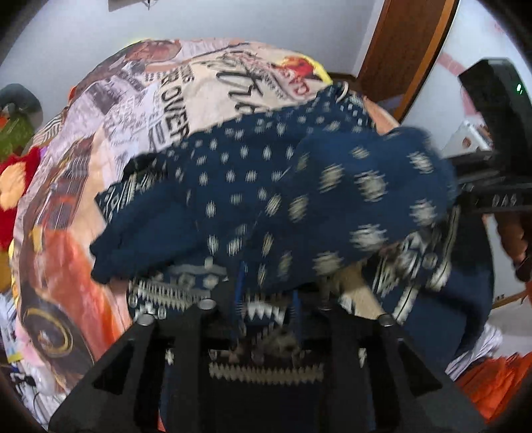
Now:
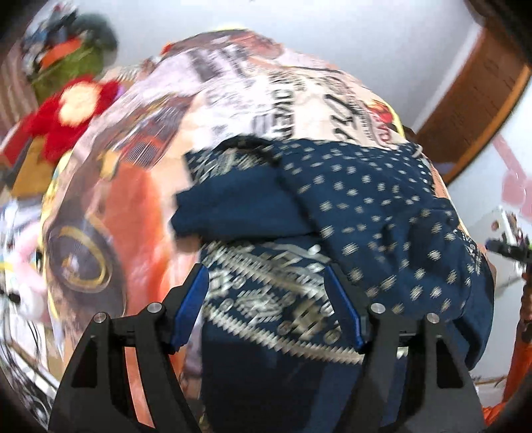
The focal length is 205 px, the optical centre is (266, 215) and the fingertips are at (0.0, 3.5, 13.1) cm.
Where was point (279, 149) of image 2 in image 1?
[167, 158]
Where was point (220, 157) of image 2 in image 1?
[122, 188]
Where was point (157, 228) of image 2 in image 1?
[90, 282]
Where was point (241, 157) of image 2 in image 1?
[142, 180]
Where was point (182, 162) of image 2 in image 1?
[95, 207]
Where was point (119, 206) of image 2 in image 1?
[56, 273]
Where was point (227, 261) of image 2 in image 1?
[148, 294]
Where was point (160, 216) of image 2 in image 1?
[89, 269]
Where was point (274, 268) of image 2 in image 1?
[183, 292]
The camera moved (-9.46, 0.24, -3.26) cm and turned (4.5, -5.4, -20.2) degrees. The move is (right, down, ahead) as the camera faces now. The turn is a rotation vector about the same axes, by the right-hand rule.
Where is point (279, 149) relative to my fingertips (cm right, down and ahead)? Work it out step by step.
Same point in image 1: (167, 158)
Lens distortion: too large to triangulate
Estimated depth ≈ 28.2 cm
Right of the camera ≈ 1.8 cm
Down from the camera ≈ -9.3 cm
Offset = (right, down, depth) − fingertips = (1.8, -9.3, 28.2) − (0.0, 3.5, 13.1) = (1.8, -12.8, 15.1) cm
Between the fingers? no
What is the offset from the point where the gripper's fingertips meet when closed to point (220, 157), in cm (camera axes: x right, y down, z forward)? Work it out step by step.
Same point in image 1: (122, 188)
Lens distortion: too large to triangulate
Estimated depth ≈ 31.2 cm
Right of the camera ≈ -7.4 cm
Down from the camera ≈ -9.2 cm
Offset = (right, down, depth) − fingertips = (-7.4, -9.2, 31.2) − (0.0, 3.5, 13.1) = (-7.4, -12.7, 18.1) cm
Between the fingers? no
